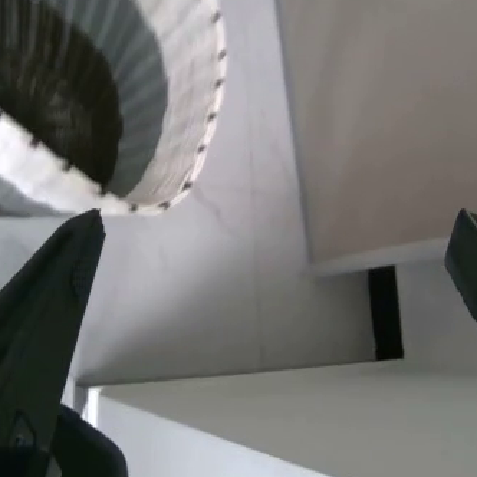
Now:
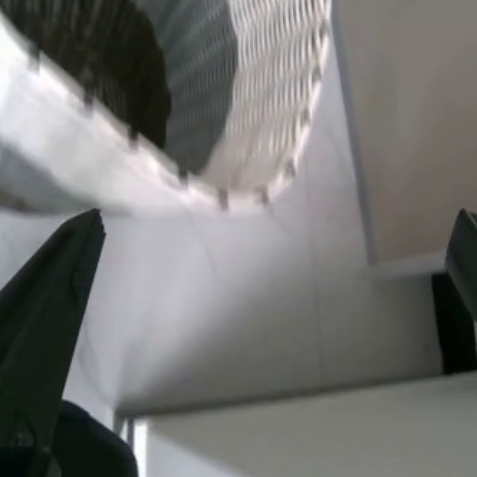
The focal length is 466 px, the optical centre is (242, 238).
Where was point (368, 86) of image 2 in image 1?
[310, 106]
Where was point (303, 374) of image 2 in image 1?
[245, 356]
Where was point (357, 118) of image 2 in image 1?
[300, 134]
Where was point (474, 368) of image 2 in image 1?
[401, 355]
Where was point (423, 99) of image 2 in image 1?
[352, 119]
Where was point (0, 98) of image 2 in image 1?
out of view
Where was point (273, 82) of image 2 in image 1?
[187, 118]
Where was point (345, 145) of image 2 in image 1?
[290, 157]
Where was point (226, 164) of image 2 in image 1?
[153, 177]
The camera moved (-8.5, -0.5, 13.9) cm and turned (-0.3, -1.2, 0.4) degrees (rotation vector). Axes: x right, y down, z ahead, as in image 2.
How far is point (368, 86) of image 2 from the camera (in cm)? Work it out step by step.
Same point in image 1: (310, 106)
Lens distortion: small
Corrected for the turn = (310, 106) rotated by (0.3, 1.2, -0.4) degrees = (319, 102)
Disparity in x = 319 - 368 = -49 px
Pixels from centre = 319 - 242 = 77 px
Depth = (focal length * move right - pixels from centre * move ahead) / disparity = (466 * (-8.5) - 77 * 13.9) / (-49) = (-3961 - 1070.3) / (-49) = -5031.3 / (-49) = 102.7 cm
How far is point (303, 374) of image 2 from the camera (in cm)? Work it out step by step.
Same point in image 1: (245, 356)
Lens distortion: small
Corrected for the turn = (245, 356) rotated by (0.3, 1.2, -0.4) degrees = (256, 353)
Disparity in x = 256 - 303 = -47 px
Pixels from centre = 256 - 242 = 14 px
Depth = (focal length * move right - pixels from centre * move ahead) / disparity = (466 * (-8.5) - 14 * 13.9) / (-47) = (-3961 - 194.6) / (-47) = -4155.6 / (-47) = 88.4 cm
